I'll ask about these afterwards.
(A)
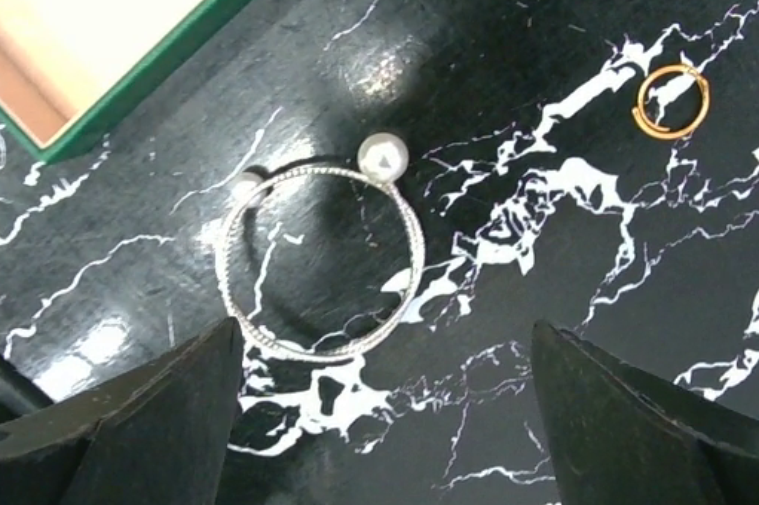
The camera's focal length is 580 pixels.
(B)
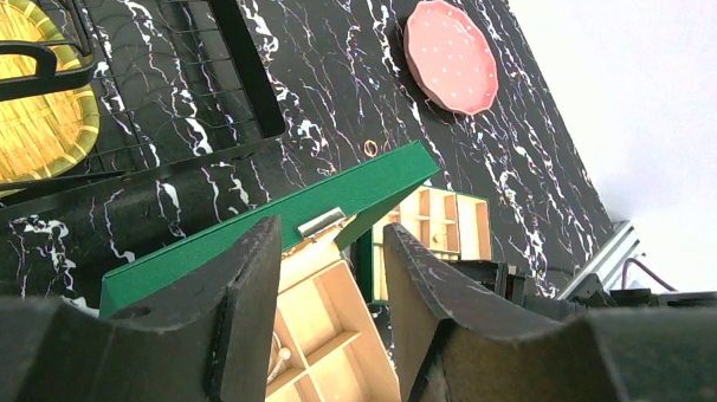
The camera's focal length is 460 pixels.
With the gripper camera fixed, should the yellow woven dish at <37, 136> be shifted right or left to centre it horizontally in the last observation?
right

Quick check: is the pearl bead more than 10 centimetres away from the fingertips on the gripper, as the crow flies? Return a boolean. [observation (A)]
false

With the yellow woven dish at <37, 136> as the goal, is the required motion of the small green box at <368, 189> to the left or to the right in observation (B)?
left

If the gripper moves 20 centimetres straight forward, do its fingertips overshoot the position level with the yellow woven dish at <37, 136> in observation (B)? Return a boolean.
true

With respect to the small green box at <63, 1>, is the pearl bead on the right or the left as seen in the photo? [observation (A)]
right

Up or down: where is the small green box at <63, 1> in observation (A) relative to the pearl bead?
up

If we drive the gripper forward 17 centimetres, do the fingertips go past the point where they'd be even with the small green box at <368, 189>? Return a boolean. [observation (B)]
true

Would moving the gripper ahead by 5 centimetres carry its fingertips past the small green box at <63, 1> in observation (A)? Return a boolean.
false

